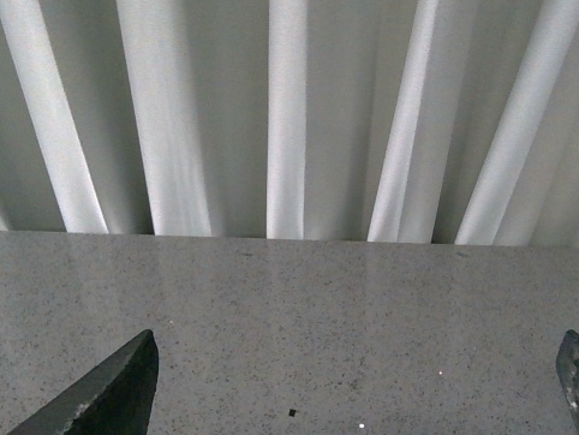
> depth of the spot at (244, 209)
Reply in plain English.
From the lens, the spot at (244, 209) is about 26 inches away.
> So how far away from us is the spot at (163, 165) in this picture? Reply in plain English.
Relative to the camera, the spot at (163, 165) sits at a depth of 24 inches.
> Which is at less depth: the spot at (197, 350) or the spot at (551, 197)? Reply in plain English.
Between the spot at (197, 350) and the spot at (551, 197), the one more in the foreground is the spot at (197, 350).
> Distance from camera: which is greater, the spot at (160, 379) or the spot at (209, 182)? Reply in plain English.
As for the spot at (160, 379) and the spot at (209, 182), the farther away is the spot at (209, 182).
> Tell me the distance between the camera and the spot at (36, 1). Reply in plain English.
The spot at (36, 1) has a depth from the camera of 20 inches.
